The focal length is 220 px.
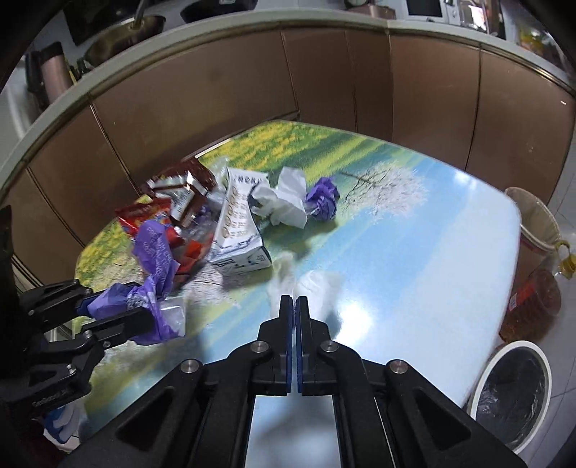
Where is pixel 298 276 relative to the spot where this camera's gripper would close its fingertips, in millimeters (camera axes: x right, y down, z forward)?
(3, -9, 67)

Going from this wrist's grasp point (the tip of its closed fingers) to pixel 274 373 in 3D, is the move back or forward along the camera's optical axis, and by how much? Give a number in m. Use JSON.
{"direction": "back", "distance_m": 0.061}

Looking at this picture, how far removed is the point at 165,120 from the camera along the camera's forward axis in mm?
438

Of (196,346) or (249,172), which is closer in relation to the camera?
(196,346)

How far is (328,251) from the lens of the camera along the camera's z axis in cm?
20.8

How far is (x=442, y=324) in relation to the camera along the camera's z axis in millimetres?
137

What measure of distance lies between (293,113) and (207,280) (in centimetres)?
65.5

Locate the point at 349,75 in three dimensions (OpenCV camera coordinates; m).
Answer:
(0.217, -0.662, 0.661)

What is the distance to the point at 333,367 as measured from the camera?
0.235 ft

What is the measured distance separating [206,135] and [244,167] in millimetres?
298

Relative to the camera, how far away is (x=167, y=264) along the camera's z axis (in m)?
0.140

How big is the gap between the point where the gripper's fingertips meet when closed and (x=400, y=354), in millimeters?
87

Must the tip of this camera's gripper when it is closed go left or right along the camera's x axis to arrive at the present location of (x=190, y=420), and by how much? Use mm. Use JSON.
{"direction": "left", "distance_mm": 31}

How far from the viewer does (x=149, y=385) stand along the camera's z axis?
14.3cm

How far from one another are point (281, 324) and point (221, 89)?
0.629 metres

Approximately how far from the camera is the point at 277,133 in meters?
0.441

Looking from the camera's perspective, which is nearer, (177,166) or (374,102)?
(177,166)

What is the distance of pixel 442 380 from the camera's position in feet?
0.360

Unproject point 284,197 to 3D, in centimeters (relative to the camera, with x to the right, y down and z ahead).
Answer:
(-0.8, -4.3, 19.4)

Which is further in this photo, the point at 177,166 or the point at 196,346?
the point at 177,166

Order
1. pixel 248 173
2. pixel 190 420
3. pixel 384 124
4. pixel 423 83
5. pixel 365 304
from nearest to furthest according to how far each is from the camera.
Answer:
pixel 190 420, pixel 365 304, pixel 248 173, pixel 423 83, pixel 384 124

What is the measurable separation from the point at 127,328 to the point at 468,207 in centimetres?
34.6

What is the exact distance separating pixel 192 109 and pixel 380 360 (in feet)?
2.109

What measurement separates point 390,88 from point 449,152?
0.422 m

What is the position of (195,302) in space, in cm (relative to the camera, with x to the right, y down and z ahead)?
(-9.5, 5.6, 19.7)

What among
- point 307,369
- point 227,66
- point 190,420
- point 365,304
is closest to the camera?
point 190,420

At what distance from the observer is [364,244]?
0.668ft
